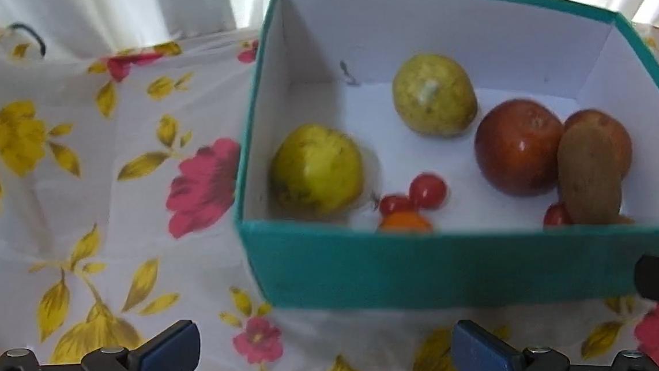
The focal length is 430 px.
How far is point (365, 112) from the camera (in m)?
0.353
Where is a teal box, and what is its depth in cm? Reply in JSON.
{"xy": [336, 38], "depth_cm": 32.8}
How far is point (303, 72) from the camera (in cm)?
35.9
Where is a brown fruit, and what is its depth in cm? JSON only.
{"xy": [519, 135], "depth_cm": 27.4}
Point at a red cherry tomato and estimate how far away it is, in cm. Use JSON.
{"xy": [426, 190], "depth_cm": 29.1}
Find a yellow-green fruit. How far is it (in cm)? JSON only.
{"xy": [432, 90], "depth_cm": 29.6}
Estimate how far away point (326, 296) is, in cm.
24.2
